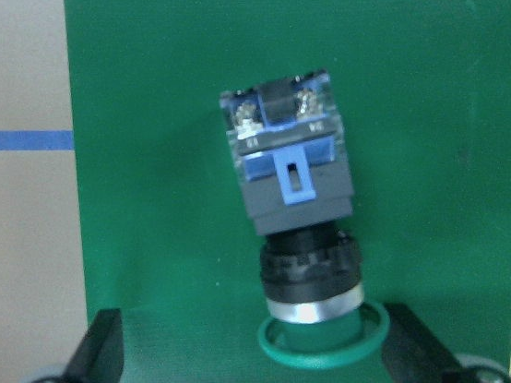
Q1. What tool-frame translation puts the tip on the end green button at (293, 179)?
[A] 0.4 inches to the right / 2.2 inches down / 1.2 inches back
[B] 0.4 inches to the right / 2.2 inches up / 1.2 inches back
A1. B

